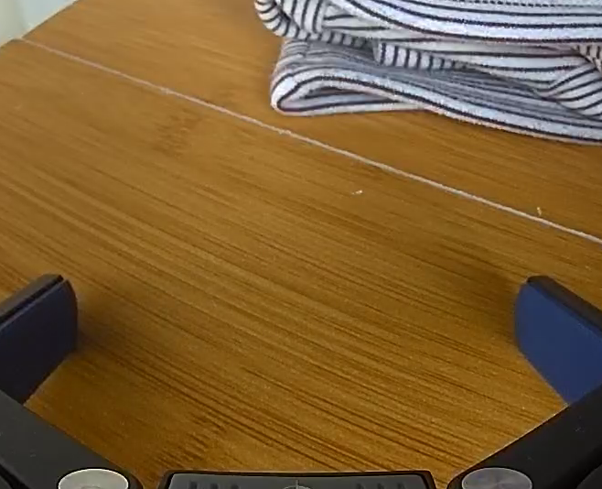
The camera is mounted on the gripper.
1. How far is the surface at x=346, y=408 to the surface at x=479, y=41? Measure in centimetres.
11.5
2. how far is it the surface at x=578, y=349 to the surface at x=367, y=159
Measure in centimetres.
9.7
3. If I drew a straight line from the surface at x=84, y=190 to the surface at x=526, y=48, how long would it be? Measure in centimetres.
13.7
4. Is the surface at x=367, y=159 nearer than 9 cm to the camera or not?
no
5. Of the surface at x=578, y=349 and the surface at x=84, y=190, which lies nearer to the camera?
surface at x=578, y=349
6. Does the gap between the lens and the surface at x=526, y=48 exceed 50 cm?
no
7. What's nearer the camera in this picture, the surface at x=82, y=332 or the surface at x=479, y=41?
surface at x=82, y=332
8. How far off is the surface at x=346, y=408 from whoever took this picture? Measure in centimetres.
14.5
